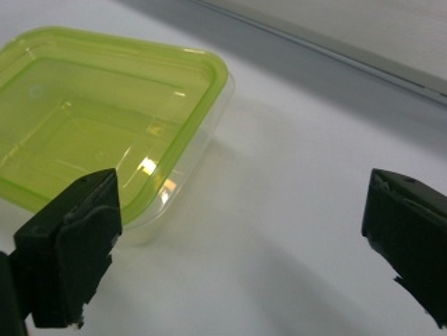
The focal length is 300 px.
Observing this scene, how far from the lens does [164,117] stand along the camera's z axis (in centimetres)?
20.3

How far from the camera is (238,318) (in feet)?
0.436

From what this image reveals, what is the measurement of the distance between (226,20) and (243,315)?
24.1 cm

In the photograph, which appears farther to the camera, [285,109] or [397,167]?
[285,109]

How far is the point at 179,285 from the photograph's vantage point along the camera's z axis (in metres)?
0.143

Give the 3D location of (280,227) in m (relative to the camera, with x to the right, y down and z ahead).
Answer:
(0.029, 0.030, 0.155)

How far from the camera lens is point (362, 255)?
144mm

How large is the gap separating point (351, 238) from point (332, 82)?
115 mm

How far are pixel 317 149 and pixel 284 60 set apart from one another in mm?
86

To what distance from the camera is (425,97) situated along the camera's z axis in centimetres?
19.5

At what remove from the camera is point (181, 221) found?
16.2cm

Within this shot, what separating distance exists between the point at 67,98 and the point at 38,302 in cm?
19.3

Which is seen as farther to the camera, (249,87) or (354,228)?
(249,87)

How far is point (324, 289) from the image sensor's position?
0.137m

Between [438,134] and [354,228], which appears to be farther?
[438,134]

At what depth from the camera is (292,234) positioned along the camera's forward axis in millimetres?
153

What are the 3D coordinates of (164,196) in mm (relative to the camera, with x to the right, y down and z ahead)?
(-34, 16, 172)
